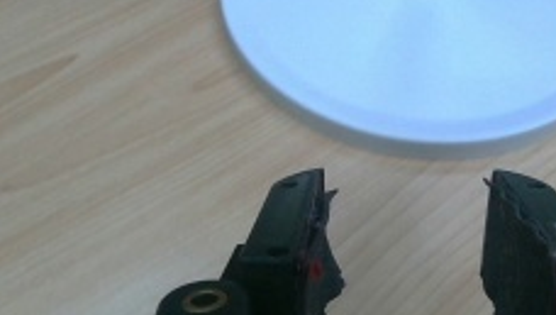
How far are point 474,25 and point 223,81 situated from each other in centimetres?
12.4

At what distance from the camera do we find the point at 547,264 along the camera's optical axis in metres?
0.072

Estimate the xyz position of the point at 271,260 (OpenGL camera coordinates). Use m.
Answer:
(-0.001, -0.015, -0.077)

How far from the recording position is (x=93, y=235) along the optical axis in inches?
8.92

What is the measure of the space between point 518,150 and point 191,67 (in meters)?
0.159

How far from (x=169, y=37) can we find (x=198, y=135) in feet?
0.208

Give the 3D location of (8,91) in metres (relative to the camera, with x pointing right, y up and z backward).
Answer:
(-0.125, 0.030, -0.273)

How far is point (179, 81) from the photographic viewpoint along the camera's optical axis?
26.6 centimetres

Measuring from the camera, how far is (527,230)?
0.079 m

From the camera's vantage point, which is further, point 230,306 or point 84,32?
point 84,32

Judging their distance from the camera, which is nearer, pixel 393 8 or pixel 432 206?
pixel 432 206

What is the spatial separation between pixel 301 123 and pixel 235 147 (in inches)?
1.24

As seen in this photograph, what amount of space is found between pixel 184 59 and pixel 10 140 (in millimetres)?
85

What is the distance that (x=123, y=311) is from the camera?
208 mm

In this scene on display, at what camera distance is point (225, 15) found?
0.268m

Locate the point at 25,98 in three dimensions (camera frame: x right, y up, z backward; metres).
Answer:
(-0.116, 0.026, -0.270)

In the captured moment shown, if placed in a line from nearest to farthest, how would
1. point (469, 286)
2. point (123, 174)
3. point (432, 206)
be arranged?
point (469, 286) → point (432, 206) → point (123, 174)

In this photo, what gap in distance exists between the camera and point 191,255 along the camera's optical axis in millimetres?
217

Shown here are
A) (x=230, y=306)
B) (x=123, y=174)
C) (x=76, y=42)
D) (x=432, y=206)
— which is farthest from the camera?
(x=76, y=42)

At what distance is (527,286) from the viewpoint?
0.257 ft

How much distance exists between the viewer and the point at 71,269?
0.721 ft

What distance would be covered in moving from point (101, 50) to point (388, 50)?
0.142 metres

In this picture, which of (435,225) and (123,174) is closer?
(435,225)
